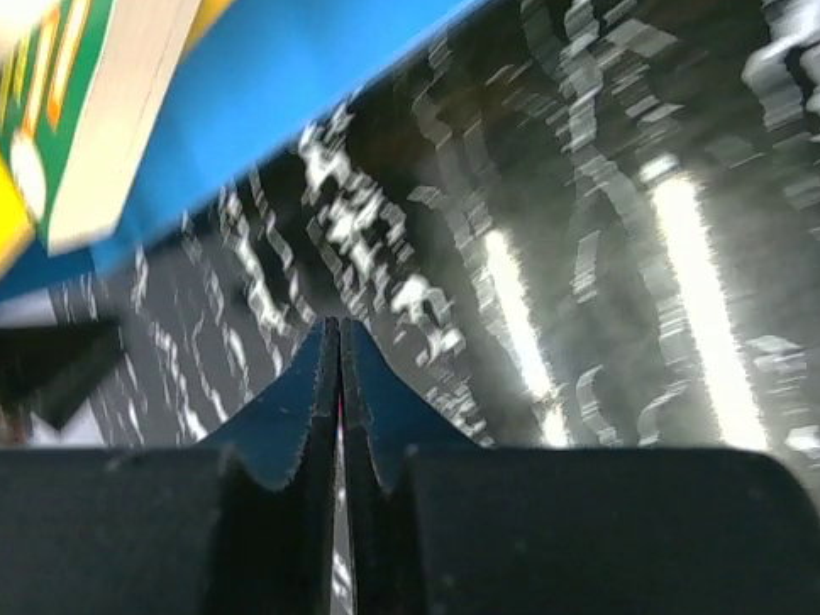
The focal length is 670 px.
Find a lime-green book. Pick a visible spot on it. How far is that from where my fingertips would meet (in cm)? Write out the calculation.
Where the fingertips would meet: at (337, 334), depth: about 14.9 cm
Lime-green book: at (70, 109), depth: about 16.2 cm
Ahead = object depth - fingertip depth = 16.2 - 14.9 = 1.3 cm
Right of the fingertips: about -6.6 cm
Down from the fingertips: about -5.3 cm
Distance = sqrt(ahead^2 + right^2 + down^2) = sqrt(1.3^2 + (-6.6)^2 + (-5.3)^2) = 8.6 cm
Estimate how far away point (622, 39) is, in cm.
22.5
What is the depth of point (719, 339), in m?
0.23
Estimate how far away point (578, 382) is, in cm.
27.8
